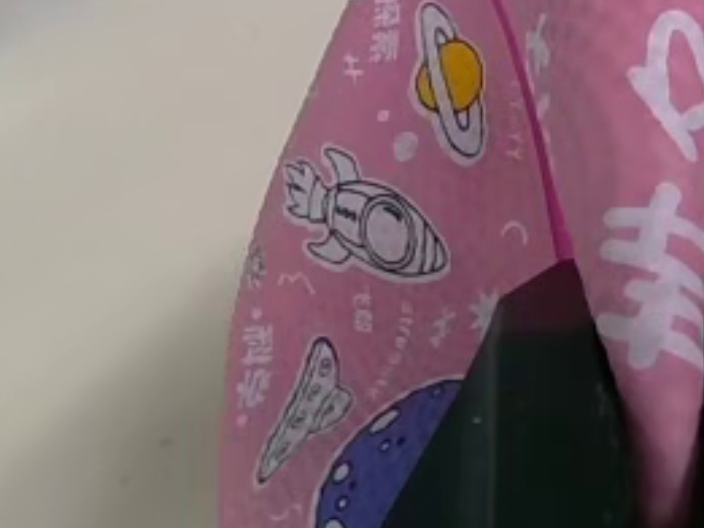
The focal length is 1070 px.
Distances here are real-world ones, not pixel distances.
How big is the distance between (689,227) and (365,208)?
65 mm

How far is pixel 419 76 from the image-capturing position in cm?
12.2

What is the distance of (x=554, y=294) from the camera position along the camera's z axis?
0.074 m

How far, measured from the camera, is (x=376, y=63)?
12.9 centimetres

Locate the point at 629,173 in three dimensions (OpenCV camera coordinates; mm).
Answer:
(19, -6, 71)

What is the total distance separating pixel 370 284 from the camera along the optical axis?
13.0 centimetres

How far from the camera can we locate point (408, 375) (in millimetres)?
122

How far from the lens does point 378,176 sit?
0.129 m

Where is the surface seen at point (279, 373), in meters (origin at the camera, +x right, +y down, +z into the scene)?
(-0.009, 0.015, 0.148)

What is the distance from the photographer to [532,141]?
0.099 metres

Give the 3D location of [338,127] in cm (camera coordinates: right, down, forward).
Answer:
(-0.1, -1.7, 13.6)

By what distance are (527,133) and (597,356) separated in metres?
0.038

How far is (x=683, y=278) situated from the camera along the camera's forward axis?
0.068 meters

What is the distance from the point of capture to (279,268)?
149mm

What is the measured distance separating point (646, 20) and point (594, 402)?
1.09 inches
